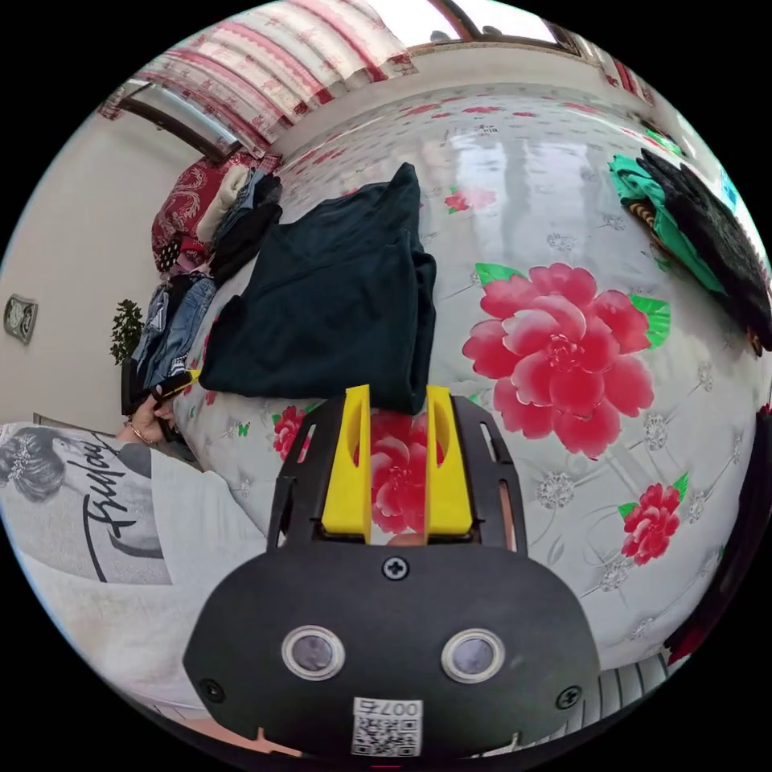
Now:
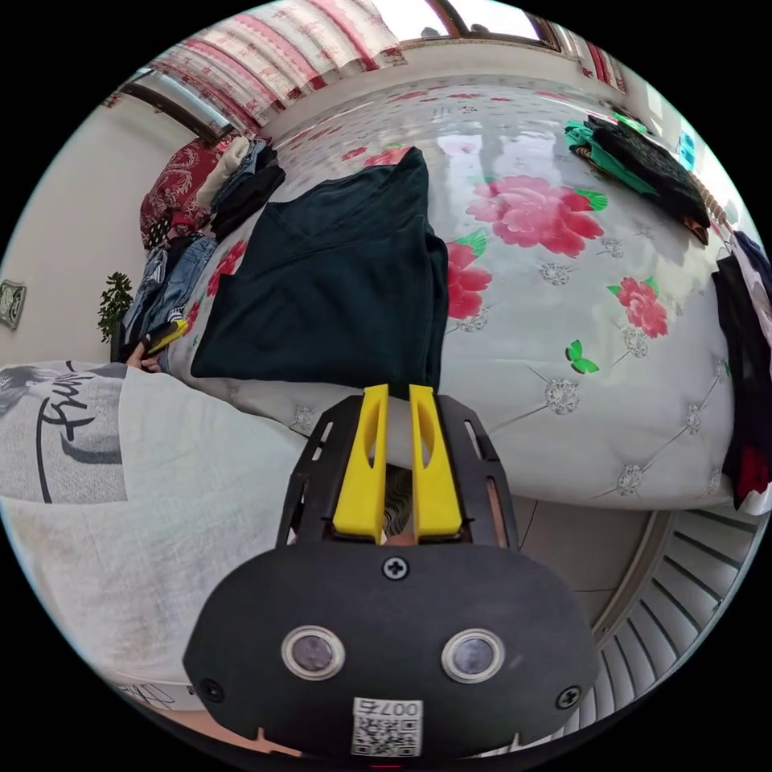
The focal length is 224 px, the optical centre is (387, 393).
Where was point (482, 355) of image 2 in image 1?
hidden
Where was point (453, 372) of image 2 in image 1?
hidden
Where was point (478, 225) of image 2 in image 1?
[475, 383]
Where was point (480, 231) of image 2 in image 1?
[475, 396]
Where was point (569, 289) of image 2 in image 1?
[565, 515]
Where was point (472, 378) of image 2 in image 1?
hidden
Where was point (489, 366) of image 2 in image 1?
hidden
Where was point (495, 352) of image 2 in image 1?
hidden
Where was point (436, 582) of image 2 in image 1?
on the gripper
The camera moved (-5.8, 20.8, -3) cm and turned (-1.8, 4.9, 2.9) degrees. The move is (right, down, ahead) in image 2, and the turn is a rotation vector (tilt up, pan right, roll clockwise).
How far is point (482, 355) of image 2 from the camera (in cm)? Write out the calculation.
In image 1: hidden, so can't triangulate
Depth by eye ~ 21.0 cm
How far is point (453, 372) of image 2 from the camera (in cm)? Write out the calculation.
In image 1: hidden, so can't triangulate
Depth by eye ~ 21.7 cm
